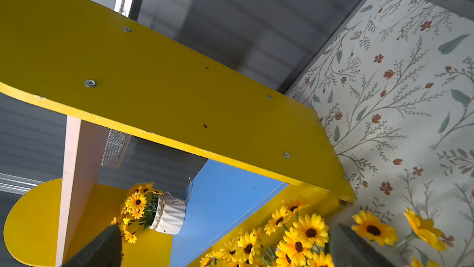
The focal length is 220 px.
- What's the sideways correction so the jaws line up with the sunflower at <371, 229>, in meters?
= right by 0.142
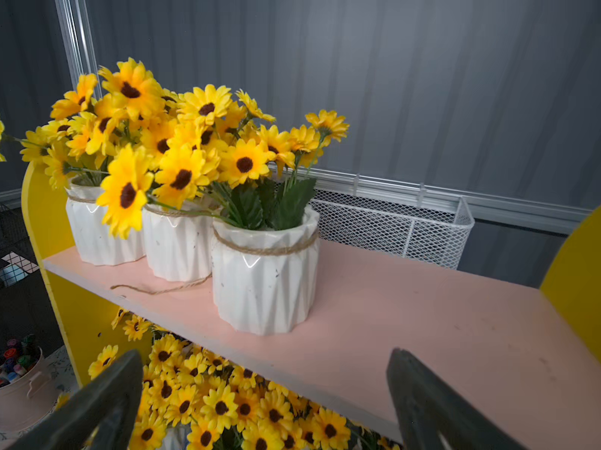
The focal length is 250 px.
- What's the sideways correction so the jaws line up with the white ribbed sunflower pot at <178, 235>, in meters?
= left by 0.083
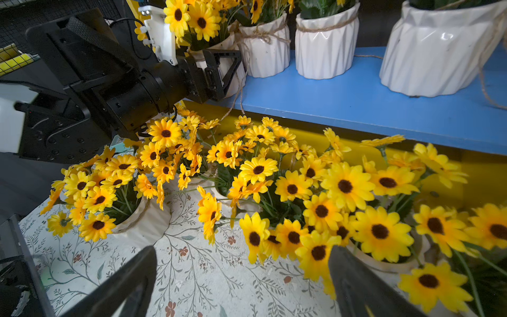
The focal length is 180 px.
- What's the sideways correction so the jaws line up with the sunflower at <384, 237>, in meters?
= right by 0.114
